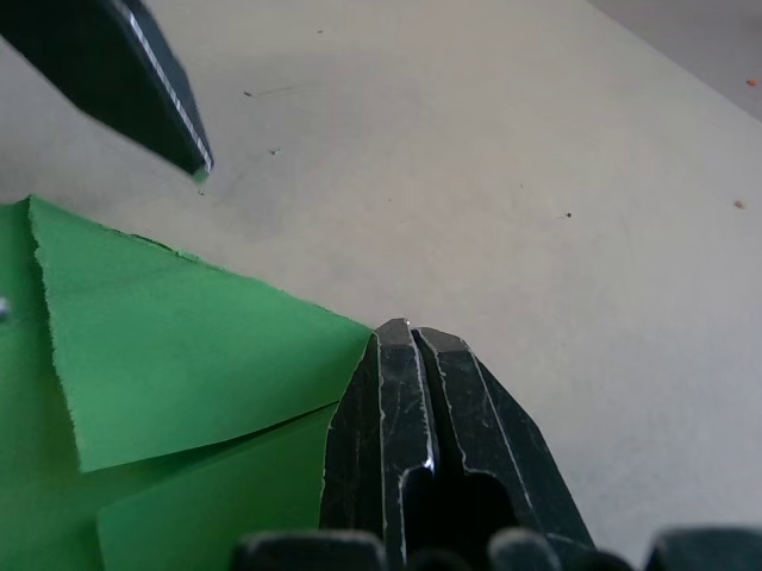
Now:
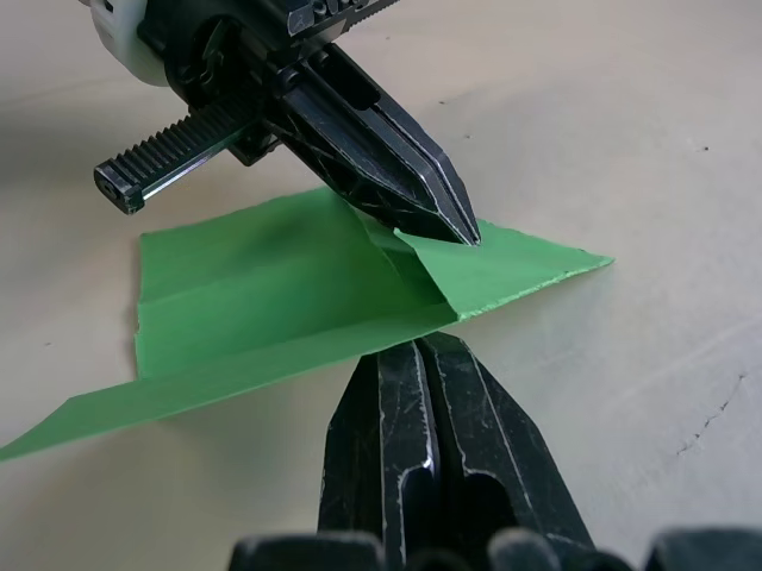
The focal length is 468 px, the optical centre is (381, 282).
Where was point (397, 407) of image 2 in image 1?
on the gripper
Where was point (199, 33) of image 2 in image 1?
out of view
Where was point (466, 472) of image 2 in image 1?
on the gripper
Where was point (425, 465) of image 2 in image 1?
on the gripper
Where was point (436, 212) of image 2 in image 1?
moved
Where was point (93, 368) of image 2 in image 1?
out of view
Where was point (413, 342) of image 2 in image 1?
on the gripper
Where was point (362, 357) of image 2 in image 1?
on the gripper
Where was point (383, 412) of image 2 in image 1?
on the gripper
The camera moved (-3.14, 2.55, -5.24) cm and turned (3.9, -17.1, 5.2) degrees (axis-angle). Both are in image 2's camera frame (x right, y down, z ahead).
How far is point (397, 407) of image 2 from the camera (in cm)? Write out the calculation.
Same point in image 1: it moves with the camera, so can't triangulate
Estimated depth ≈ 6.6 cm
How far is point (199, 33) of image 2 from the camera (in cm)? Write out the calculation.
Same point in image 1: out of view, so can't triangulate
Estimated depth ≈ 12.4 cm
